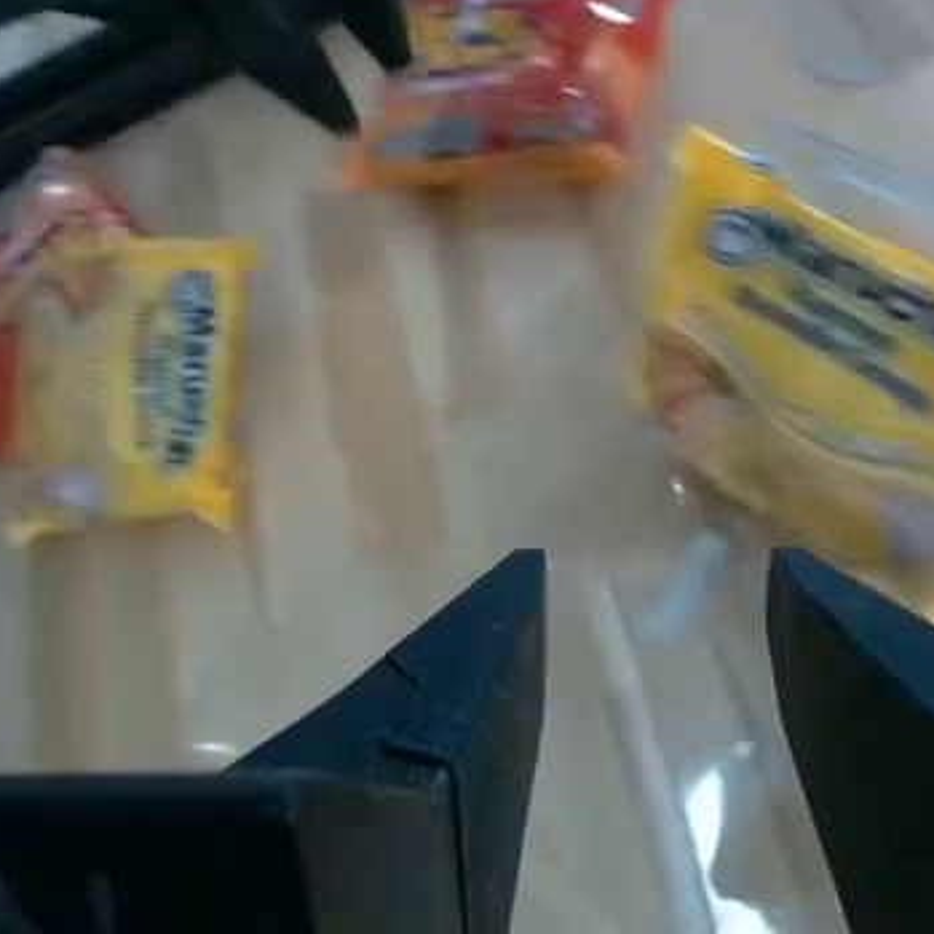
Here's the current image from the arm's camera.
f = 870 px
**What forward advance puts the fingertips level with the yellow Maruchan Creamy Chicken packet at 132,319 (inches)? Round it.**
11

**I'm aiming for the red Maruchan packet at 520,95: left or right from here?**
left

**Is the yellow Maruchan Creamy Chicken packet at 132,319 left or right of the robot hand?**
left

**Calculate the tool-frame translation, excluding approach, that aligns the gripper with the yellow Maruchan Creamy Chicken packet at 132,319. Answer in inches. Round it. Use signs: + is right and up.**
(-8, -1)

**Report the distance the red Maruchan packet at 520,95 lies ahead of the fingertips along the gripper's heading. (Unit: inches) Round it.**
12

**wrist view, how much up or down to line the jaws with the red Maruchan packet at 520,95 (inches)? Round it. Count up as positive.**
3

